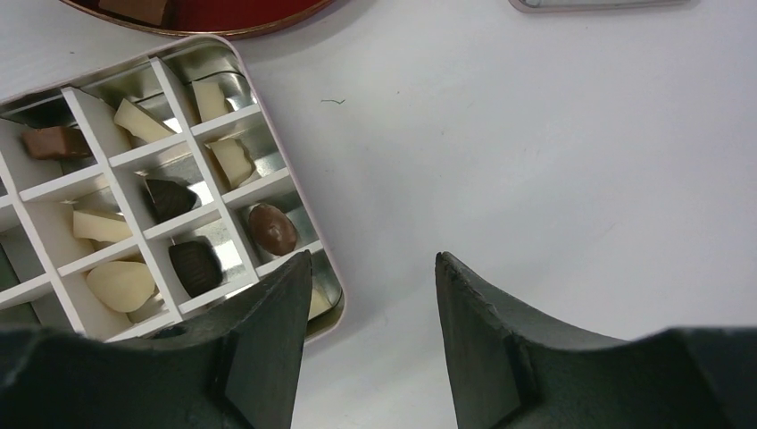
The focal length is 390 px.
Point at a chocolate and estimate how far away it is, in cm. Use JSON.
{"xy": [271, 228], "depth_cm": 23.3}
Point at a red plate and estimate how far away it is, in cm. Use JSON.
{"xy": [232, 18], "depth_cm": 26.0}
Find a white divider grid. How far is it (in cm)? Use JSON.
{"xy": [37, 187], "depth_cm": 19.7}
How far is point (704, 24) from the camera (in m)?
0.331
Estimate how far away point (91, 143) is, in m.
0.201
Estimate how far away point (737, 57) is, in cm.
33.5
